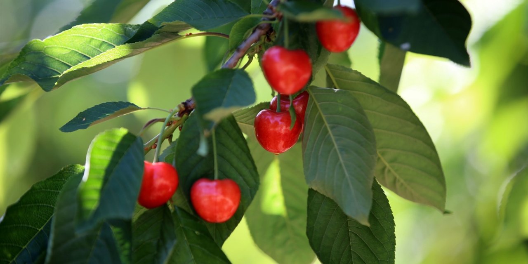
Can you tell how far the red cherry near (215, 199) is from the camera?
32.4 cm

Tell me whether the spot at pixel (231, 90) is closer to the camera than the green leaf near (397, 140).
Yes

Of the spot at pixel (278, 104) and the spot at pixel (229, 80), which sits deeper in the scene?
The spot at pixel (278, 104)

Say the depth of the cherry stem near (161, 134).
34.6 cm

Find the depth of the spot at pixel (364, 146).
33.9 cm

